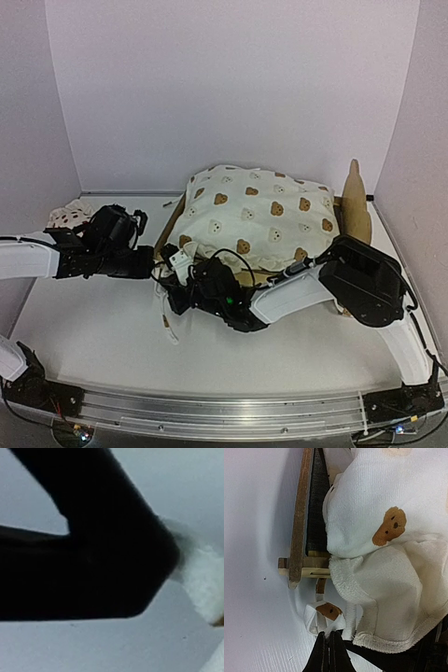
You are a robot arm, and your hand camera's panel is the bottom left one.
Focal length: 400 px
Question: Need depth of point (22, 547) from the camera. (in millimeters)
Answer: Maybe 60 millimeters.

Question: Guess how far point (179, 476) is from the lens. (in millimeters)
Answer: Estimated at 298 millimeters.

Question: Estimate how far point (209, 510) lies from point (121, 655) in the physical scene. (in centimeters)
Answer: Straight line: 12.1 centimeters.

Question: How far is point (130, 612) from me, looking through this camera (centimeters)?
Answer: I'd estimate 6.8 centimeters.

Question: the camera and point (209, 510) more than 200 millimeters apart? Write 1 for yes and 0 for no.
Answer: 1

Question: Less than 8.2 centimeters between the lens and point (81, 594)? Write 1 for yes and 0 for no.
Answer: 1

